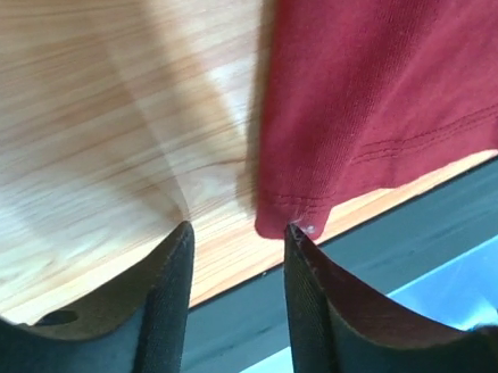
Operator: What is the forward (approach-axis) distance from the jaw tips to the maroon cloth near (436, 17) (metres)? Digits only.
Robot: 0.021
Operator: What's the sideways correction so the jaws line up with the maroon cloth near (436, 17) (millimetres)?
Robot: right 50
